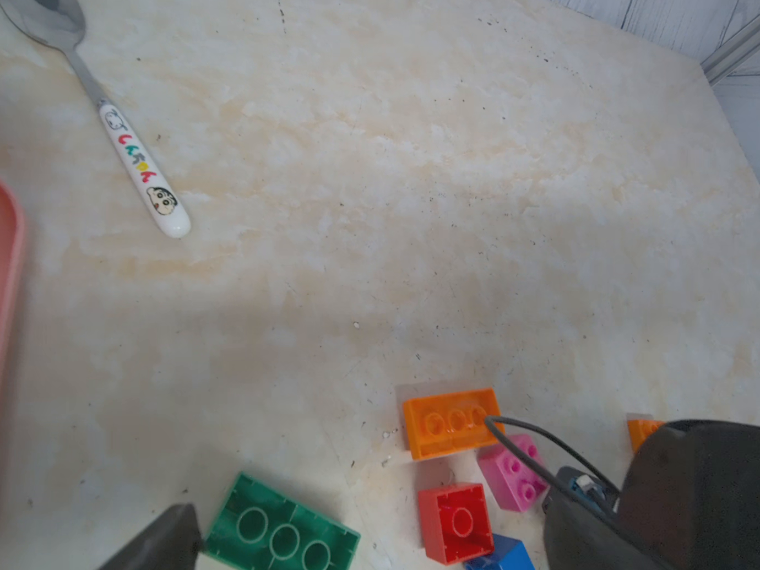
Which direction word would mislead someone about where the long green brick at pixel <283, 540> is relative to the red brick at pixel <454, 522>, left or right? right
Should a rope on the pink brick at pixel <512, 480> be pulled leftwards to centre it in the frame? yes
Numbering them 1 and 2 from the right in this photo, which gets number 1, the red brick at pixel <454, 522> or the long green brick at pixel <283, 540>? the red brick
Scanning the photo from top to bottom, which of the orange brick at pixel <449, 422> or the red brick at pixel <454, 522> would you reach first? the orange brick
